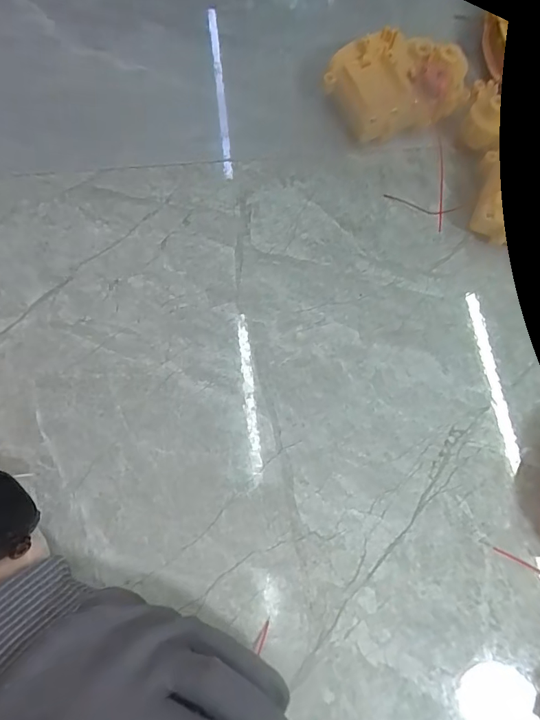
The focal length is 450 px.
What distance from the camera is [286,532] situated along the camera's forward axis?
254mm

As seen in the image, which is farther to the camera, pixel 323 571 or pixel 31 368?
pixel 31 368

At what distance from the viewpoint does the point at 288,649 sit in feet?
0.775

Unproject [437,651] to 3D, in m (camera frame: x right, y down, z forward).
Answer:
(0.089, 0.155, 0.239)

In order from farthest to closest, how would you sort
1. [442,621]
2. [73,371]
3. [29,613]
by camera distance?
[73,371], [442,621], [29,613]

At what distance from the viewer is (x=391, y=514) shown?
260 millimetres

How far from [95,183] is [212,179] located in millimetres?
84

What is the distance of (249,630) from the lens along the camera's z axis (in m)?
0.238

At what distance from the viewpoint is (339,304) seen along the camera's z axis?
30.3 cm

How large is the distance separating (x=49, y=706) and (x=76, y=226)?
269 millimetres

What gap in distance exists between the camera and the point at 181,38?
0.401m

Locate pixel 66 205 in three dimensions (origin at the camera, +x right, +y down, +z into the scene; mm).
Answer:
(-143, -109, 318)

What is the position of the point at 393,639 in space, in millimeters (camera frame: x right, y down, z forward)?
(66, 149, 240)

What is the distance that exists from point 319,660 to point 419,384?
0.165 metres

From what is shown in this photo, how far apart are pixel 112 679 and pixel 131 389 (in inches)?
5.81

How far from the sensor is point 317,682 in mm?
232

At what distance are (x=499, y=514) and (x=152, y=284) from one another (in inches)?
10.09

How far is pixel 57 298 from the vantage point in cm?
29.2

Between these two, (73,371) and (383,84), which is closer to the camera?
(73,371)

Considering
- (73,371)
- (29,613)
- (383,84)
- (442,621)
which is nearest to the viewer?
(29,613)

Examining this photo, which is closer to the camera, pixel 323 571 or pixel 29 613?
pixel 29 613

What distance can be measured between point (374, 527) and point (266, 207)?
22.5 centimetres

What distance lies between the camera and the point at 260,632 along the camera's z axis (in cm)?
23.8
